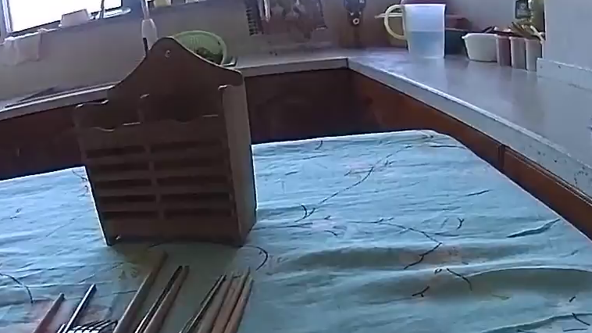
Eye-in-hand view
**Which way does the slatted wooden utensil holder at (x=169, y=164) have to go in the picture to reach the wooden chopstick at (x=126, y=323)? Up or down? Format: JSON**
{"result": "down"}

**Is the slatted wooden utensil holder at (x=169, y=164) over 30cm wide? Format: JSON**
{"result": false}

